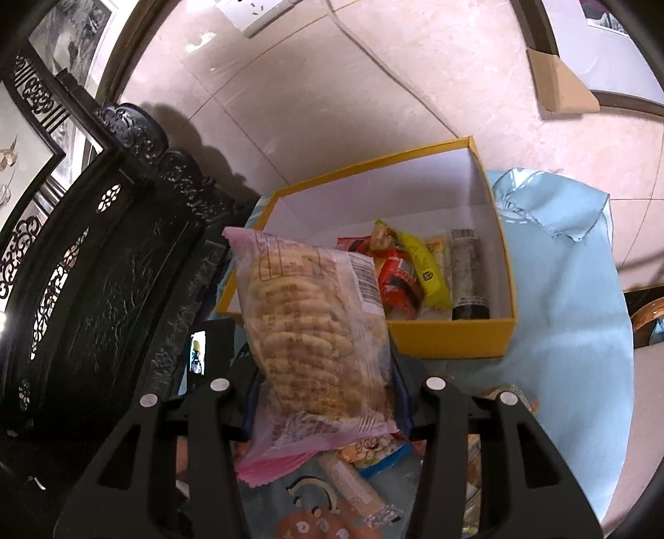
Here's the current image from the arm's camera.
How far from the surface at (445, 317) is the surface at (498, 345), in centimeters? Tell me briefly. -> approx 7.8 cm
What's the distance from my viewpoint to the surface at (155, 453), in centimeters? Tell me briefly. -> Close to 4.4 cm.
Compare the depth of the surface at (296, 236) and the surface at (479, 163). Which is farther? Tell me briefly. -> Probably the surface at (296, 236).
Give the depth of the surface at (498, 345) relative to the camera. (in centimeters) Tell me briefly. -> Maybe 17.9 cm.
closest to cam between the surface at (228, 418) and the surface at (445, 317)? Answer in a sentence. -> The surface at (228, 418) is the nearer one.
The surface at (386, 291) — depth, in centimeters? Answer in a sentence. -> The depth is 27.0 cm.
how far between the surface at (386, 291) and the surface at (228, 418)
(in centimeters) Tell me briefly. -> Approximately 22.8 cm.
